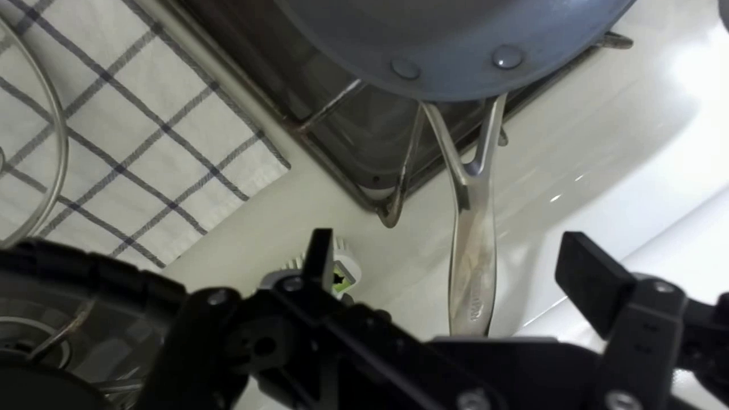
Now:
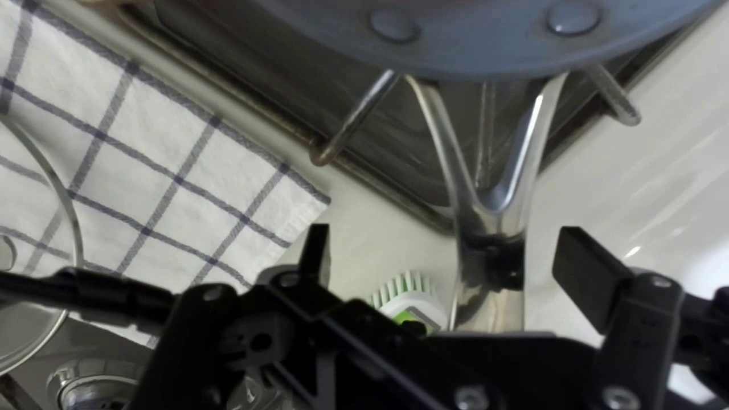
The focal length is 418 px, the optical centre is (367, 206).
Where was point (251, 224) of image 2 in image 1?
[219, 176]
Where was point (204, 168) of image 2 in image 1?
[191, 122]
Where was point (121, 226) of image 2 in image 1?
[95, 161]
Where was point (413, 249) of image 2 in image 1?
[341, 218]
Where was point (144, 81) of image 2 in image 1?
[164, 41]
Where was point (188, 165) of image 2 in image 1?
[178, 117]
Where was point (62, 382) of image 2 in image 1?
out of view
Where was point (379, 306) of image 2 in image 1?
hidden
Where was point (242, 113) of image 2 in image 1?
[235, 84]
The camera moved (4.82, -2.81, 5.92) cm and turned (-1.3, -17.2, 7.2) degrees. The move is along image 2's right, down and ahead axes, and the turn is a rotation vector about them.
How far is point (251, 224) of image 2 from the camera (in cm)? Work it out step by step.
Same point in image 1: (219, 176)
Lens distortion: small
With the camera's turn undone = (219, 176) rotated by (1.3, 17.2, -7.2) degrees = (347, 179)
Parallax in x = 347 - 251 = 96 px
Pixels from centre = 347 - 367 = -20 px
Depth = (focal length * move right - pixels from centre * move ahead) / parallax = (418 * 4.82 - (-20) * 5.92) / 96 = (2014.76 - (-118.4)) / 96 = 2133.16 / 96 = 22.2 cm
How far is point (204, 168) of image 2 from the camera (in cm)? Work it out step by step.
Same point in image 1: (191, 122)
Lens distortion: small
With the camera's turn undone = (191, 122) rotated by (1.3, 17.2, -7.2) degrees = (316, 132)
Parallax in x = 316 - 204 = 112 px
Pixels from centre = 316 - 367 = -51 px
Depth = (focal length * move right - pixels from centre * move ahead) / parallax = (418 * 4.82 - (-51) * 5.92) / 112 = (2014.76 - (-301.92)) / 112 = 2316.68 / 112 = 20.7 cm
